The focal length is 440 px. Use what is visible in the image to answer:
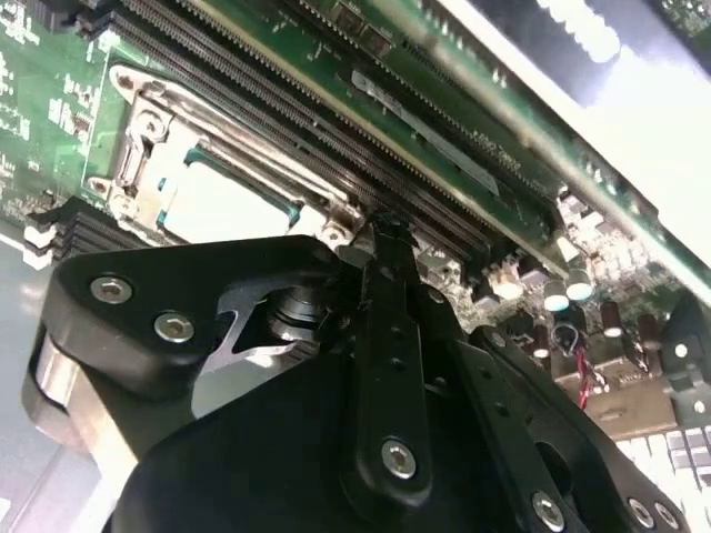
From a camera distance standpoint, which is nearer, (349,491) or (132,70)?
(349,491)

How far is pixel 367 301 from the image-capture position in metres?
0.101

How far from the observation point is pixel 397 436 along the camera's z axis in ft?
0.216

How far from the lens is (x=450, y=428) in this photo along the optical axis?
8.1 centimetres

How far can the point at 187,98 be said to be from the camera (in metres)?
0.132

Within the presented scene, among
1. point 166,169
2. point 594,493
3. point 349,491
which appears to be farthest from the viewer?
point 166,169

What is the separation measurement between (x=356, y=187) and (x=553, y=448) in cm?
9.3

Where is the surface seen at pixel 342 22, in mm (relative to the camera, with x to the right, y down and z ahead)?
(-3, -60, 109)

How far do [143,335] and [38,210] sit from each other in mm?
168

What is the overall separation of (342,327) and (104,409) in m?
0.055

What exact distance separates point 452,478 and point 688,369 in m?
0.128

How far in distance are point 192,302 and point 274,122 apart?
0.073m

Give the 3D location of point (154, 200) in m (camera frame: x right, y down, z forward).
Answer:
(-0.074, -0.024, 0.163)

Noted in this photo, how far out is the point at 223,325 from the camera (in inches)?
3.70

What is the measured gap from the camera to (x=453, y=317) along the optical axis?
0.382 feet

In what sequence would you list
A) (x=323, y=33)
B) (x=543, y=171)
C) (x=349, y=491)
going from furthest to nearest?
(x=543, y=171)
(x=323, y=33)
(x=349, y=491)

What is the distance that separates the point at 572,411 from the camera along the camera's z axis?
0.326 ft

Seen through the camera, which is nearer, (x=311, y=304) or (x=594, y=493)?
(x=594, y=493)

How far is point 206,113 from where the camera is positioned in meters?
0.134

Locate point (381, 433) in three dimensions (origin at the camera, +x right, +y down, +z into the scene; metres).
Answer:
(0.004, 0.025, 0.065)

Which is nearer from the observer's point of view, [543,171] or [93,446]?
[93,446]

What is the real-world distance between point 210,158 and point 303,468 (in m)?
0.111

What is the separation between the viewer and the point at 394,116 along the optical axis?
101mm
